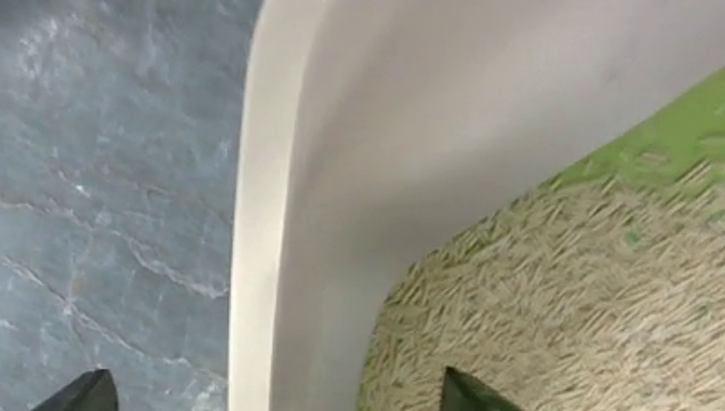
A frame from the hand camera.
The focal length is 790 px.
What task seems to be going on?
It looks like a litter box is being filled or tidied.
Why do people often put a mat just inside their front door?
It catches dirt and water from shoes so the floor stays cleaner.
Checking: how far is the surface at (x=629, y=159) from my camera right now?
About 0.248 m.
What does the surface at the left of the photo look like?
It is a grey-blue, stone-like surface with pale veins.
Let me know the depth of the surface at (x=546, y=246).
About 0.263 m.
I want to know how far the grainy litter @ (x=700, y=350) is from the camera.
About 0.267 m.
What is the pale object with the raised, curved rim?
A plastic tray or box
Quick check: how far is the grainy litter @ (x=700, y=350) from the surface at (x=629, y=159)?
About 0.072 m.
